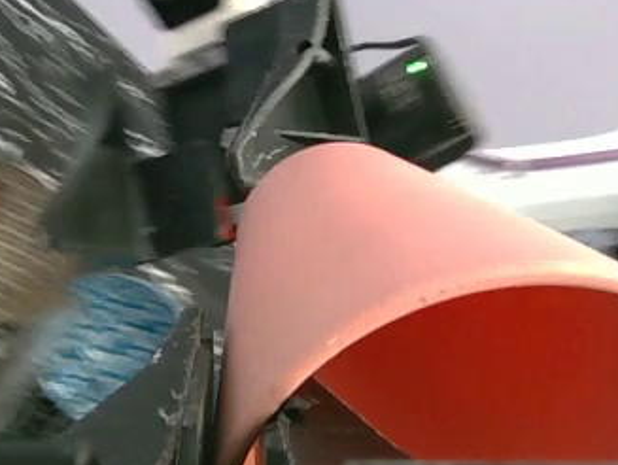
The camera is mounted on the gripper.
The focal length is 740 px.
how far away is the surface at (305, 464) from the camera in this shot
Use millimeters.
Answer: 73 mm
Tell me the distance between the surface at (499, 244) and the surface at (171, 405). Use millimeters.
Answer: 52 mm
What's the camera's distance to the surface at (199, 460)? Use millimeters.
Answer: 101 mm
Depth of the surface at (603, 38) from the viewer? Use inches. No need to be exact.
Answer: 32 in
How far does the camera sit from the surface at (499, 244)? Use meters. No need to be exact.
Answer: 0.11 m
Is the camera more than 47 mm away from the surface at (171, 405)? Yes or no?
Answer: Yes
